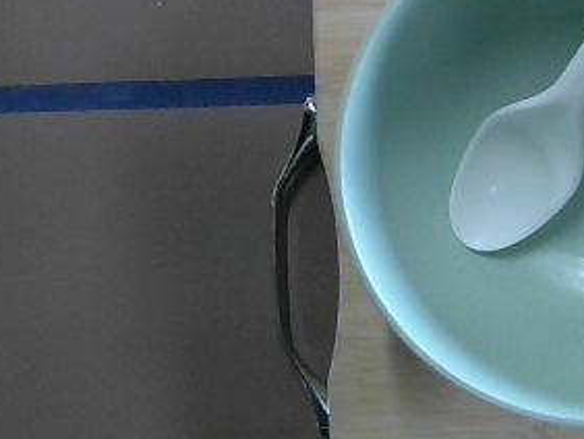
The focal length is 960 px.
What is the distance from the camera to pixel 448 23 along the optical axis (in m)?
0.264

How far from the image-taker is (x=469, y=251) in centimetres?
28.8

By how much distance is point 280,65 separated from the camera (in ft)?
1.137

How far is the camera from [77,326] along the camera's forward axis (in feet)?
1.212

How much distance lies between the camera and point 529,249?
0.941 feet

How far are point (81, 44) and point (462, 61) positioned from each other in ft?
0.508

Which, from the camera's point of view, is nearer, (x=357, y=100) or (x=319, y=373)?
(x=357, y=100)

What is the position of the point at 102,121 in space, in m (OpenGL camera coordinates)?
(-0.068, 0.036, -0.364)

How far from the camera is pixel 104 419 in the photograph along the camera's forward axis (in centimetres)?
36.8

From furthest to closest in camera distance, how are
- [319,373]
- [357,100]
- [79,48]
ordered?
[79,48], [319,373], [357,100]

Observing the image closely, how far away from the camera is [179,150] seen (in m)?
0.357

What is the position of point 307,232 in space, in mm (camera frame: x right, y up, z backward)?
(6, -5, -344)

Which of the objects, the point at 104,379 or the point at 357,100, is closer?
the point at 357,100

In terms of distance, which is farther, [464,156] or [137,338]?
[137,338]

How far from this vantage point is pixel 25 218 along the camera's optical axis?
0.373 m

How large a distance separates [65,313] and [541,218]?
0.607 feet

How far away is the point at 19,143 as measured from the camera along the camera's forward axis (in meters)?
0.373

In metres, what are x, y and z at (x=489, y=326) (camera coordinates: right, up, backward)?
(0.056, -0.031, -0.271)

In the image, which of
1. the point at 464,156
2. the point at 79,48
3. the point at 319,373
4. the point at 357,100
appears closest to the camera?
the point at 357,100

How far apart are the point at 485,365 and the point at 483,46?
93mm

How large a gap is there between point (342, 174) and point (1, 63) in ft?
0.572

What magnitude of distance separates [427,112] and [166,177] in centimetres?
11.8

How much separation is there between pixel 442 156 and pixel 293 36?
89mm
